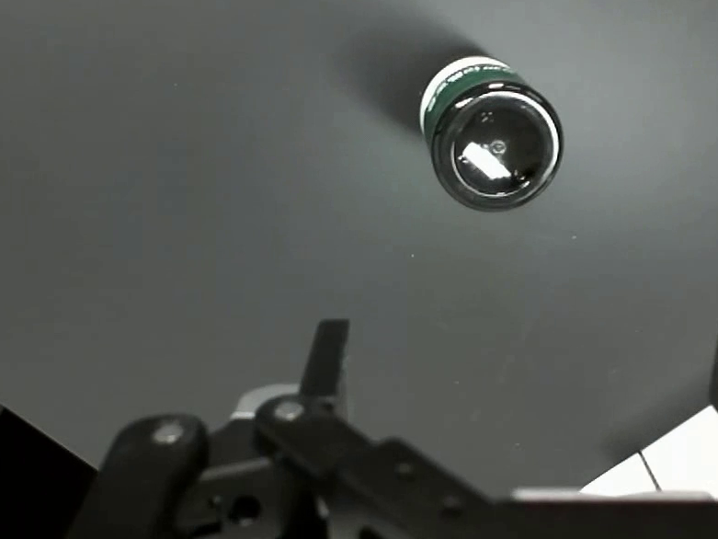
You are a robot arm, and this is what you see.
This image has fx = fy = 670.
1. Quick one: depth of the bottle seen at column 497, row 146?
31.4 cm
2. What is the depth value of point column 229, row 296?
48.2 cm
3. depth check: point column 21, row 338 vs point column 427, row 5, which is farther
point column 21, row 338
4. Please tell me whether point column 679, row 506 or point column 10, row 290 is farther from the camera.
point column 10, row 290
